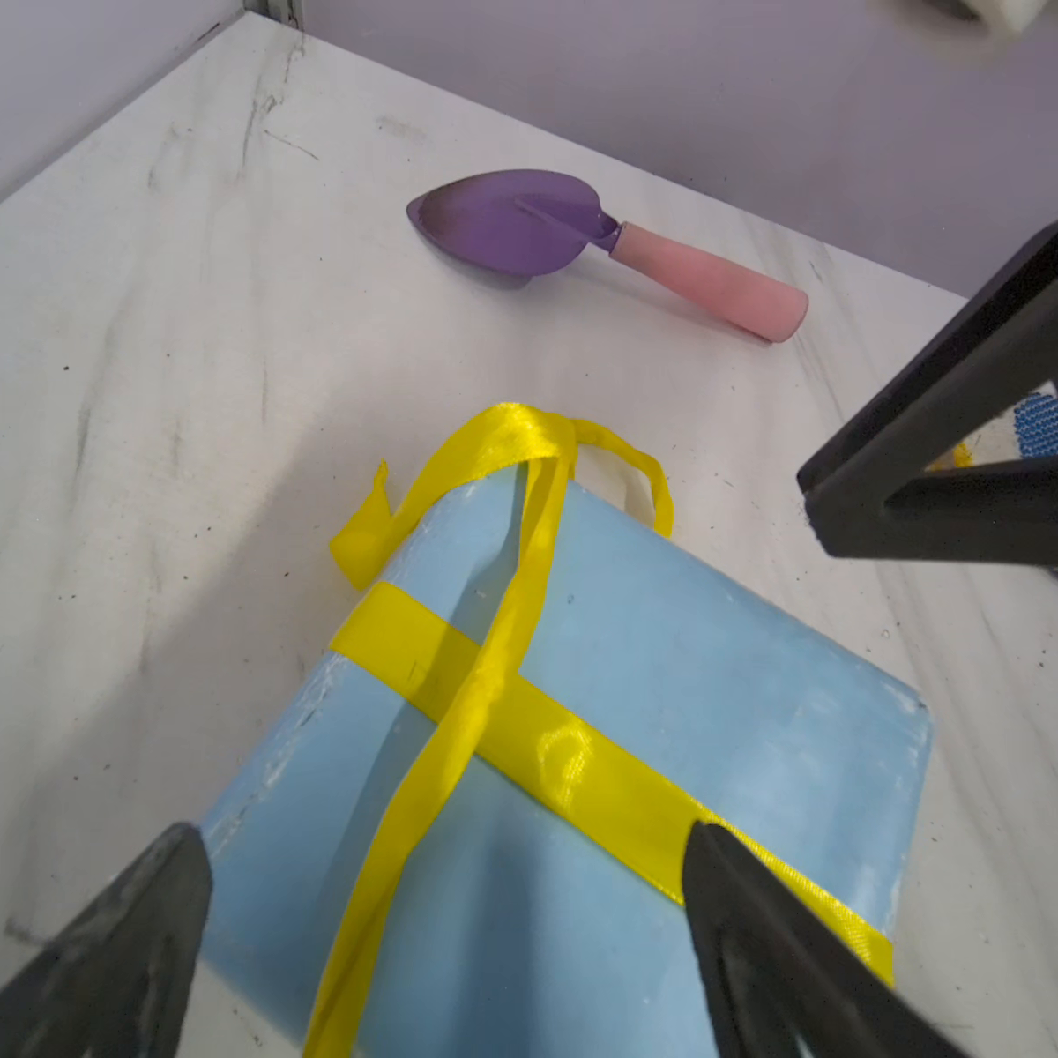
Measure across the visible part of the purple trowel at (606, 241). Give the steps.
Actual span ≈ 20.5 cm
Edge pixels: (423, 195), (803, 292)
Apparent span = sqrt((803 - 423)^2 + (292 - 195)^2) = 392 px
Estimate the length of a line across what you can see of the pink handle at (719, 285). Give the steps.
Actual span ≈ 10.0 cm
Edge pixels: (617, 240), (800, 322)
Apparent span = sqrt((800 - 617)^2 + (322 - 240)^2) = 201 px
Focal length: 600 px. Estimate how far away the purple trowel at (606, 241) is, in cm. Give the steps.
Distance from the camera = focal length * actual span / apparent span = 600 * 20.5 / 392 = 31.4 cm
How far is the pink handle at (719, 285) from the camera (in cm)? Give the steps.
Distance from the camera = focal length * actual span / apparent span = 600 * 10.0 / 201 = 29.9 cm
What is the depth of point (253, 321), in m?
0.278
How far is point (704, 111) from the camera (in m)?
0.405
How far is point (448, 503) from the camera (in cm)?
15.5
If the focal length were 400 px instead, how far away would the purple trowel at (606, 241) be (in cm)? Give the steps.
Distance from the camera = focal length * actual span / apparent span = 400 * 20.5 / 392 = 20.9 cm
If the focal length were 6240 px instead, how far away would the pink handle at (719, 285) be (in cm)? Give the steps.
Distance from the camera = focal length * actual span / apparent span = 6240 * 10.0 / 201 = 310.4 cm
